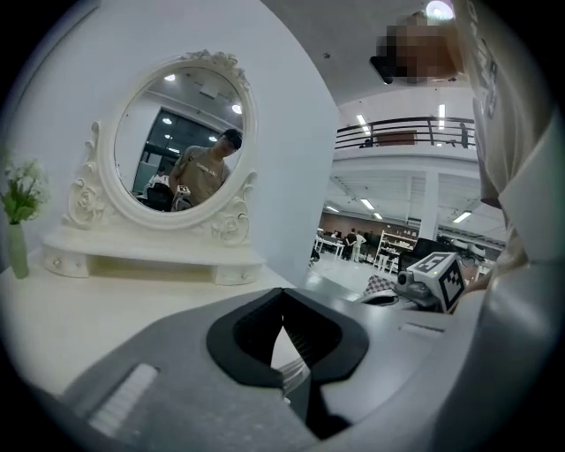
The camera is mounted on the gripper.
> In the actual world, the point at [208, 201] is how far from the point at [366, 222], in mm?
Straight line: 6053 mm.
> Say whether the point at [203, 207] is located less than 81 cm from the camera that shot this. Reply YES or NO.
YES.
